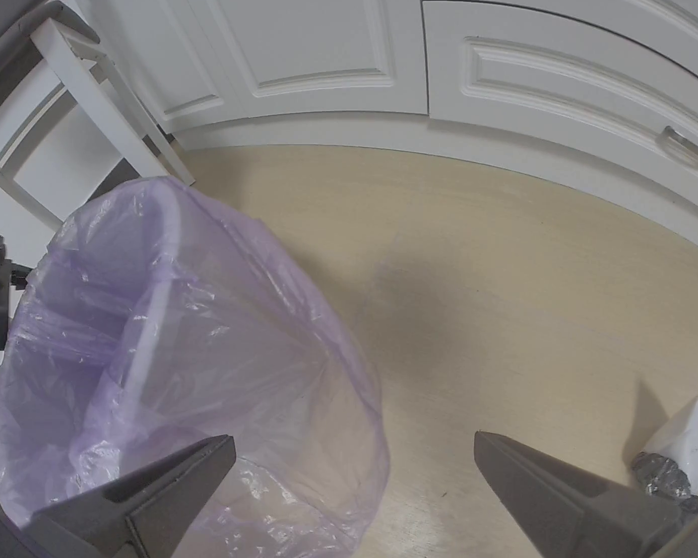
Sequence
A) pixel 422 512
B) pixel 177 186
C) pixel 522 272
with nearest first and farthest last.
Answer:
pixel 177 186, pixel 422 512, pixel 522 272

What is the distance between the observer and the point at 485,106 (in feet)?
1.06

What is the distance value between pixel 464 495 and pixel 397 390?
13.4 centimetres

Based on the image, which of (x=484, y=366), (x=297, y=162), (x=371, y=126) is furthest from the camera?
(x=297, y=162)

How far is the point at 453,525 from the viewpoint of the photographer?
0.18 m

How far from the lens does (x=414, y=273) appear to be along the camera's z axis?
1.116 feet

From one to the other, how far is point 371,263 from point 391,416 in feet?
0.66

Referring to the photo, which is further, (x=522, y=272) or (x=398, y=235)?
(x=398, y=235)

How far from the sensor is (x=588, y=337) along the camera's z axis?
24.2 centimetres

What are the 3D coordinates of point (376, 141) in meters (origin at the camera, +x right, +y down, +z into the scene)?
(0.054, -0.271, 0.485)

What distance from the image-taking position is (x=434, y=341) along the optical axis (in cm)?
28.8

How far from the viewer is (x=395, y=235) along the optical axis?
0.38m

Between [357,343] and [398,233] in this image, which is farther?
[398,233]

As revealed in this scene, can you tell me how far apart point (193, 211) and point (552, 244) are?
41.8 centimetres

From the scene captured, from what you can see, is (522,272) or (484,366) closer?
(484,366)

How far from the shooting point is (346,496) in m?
0.21

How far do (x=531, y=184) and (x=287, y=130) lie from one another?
0.51 metres

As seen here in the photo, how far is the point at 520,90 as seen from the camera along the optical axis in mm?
279

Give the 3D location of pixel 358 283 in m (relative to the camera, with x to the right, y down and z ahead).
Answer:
(0.013, 0.006, 0.352)

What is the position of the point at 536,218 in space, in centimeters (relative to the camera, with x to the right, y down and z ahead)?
(28.4, -9.7, 34.4)

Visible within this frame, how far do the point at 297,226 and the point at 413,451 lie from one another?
1.207 ft

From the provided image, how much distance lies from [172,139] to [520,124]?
3.758ft

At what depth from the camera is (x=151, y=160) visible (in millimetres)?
248
